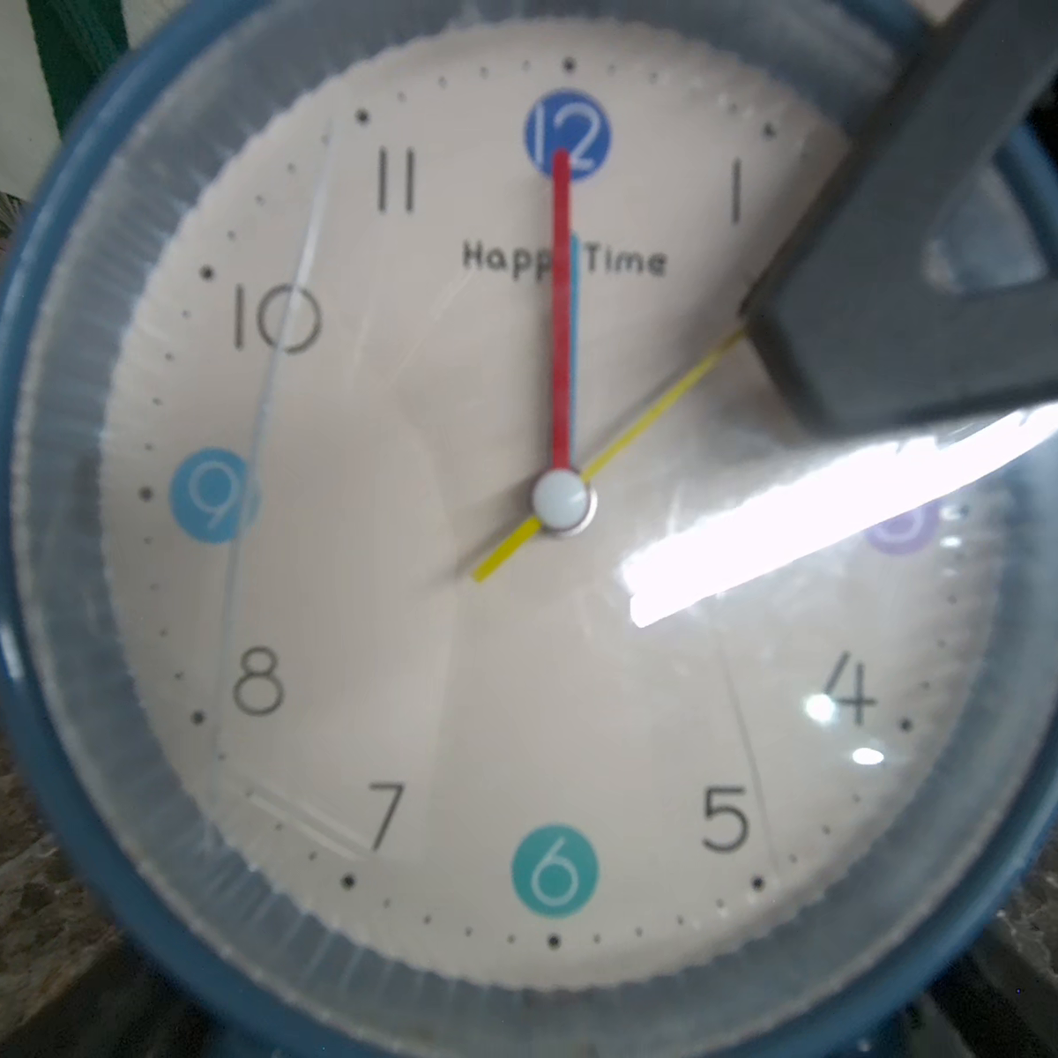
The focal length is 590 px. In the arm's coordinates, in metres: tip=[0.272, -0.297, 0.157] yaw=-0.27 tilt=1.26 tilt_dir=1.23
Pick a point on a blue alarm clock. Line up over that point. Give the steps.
Blue alarm clock: pixel (555, 512)
Where the gripper would land: (560, 863)
Gap right in the picture ≈ -0.012 m
Gap up in the picture ≈ 0.021 m
Picture right, in the arm's axes = (cos(yaw), sin(yaw)) = (cos(-0.27), sin(-0.27)) = (0.964, -0.267)
Picture up, in the arm's axes = (-sin(yaw), cos(yaw)) = (0.267, 0.964)
Move = gap right * picture right + gap up * picture up = -0.012 * (0.964, -0.267) + 0.021 * (0.267, 0.964) = (-0.006, 0.023) m
Target = tip + move = (0.272, -0.297) + (-0.006, 0.023) = (0.266, -0.274) m
Distance to move = sqrt((-0.006)^2 + 0.023^2) = 0.024 m
Lined up before moving (within 0.02 m)? 0.024 >= 0.02, so no
